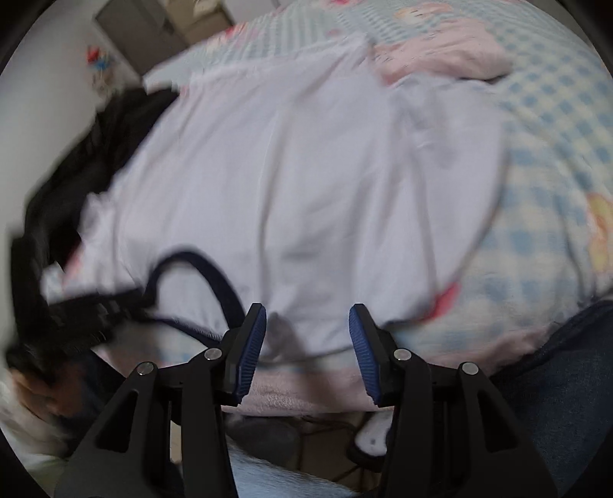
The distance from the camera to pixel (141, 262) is 0.20 m.
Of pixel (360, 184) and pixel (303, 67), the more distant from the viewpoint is pixel (303, 67).
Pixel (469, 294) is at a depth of 0.11 m.
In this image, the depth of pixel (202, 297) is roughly 0.16 m.
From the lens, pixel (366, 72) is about 0.23 m away.
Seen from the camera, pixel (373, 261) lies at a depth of 0.13 m.
